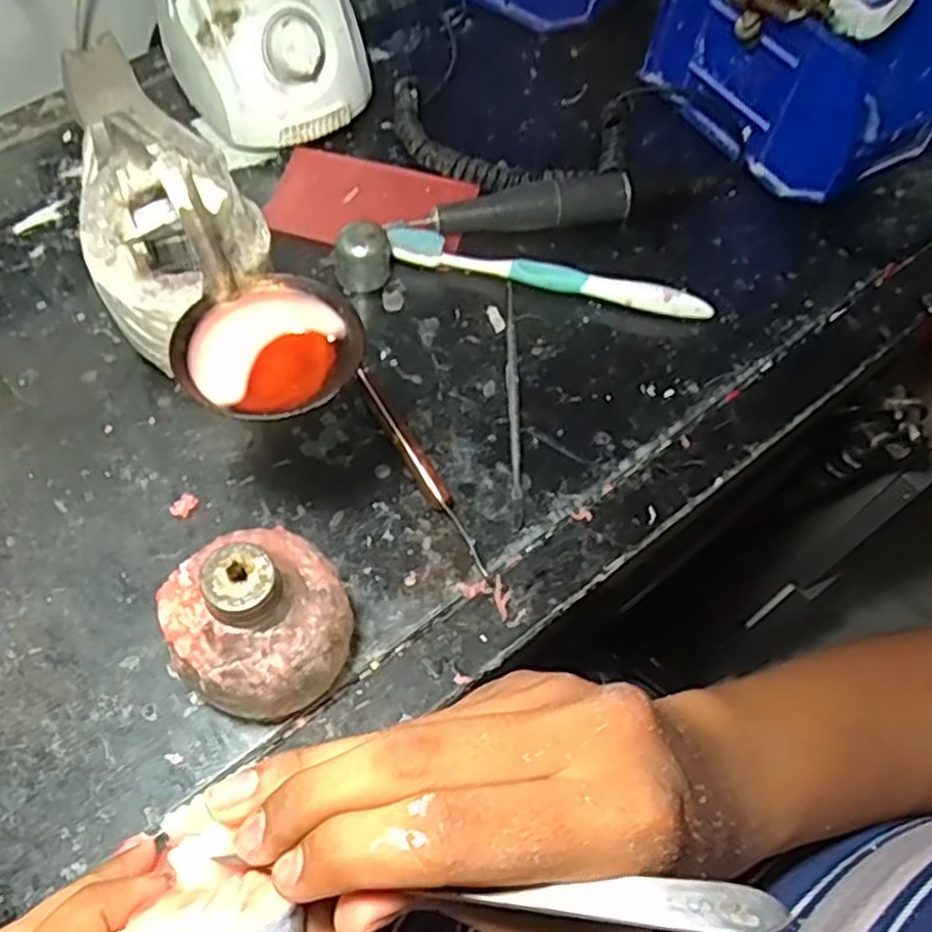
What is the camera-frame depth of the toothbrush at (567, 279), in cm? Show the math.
Edges: (388, 241), (712, 308)
Physical size parallel to the image plane: about 19.0 cm
Apparent size = sqrt((712 - 388)^2 + (308 - 241)^2) = 331 px
Focal length: about 770 px
Distance from the camera = focal length * physical size / apparent size = 770 * 19.0 / 331 = 44.2 cm
